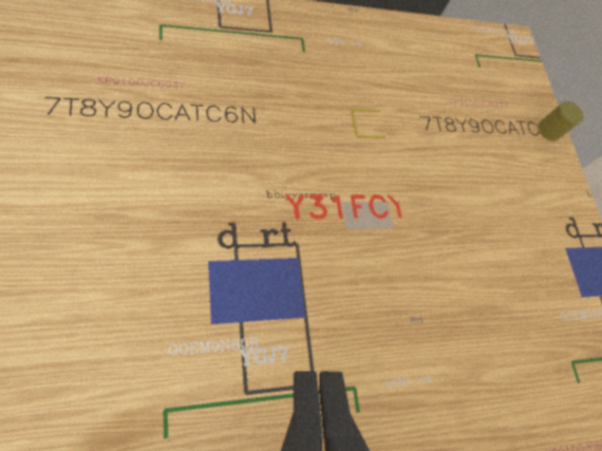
Left or right of the claw is the cap at pixel 560,120?
Right
Looking at this frame, how far are the fingertips from the point at 497,390? [millimetres]
Approx. 145 millimeters
The point at 144,64 closer than 130 millimeters to the fingertips? Return a boolean.
False
How far up or down in the gripper frame must the TCP shift to be aligned with the cap at pixel 560,120? [millimetres]
102 millimeters up
Give me the depth of the cap at pixel 560,120. [millimetres]
Approx. 321 millimeters
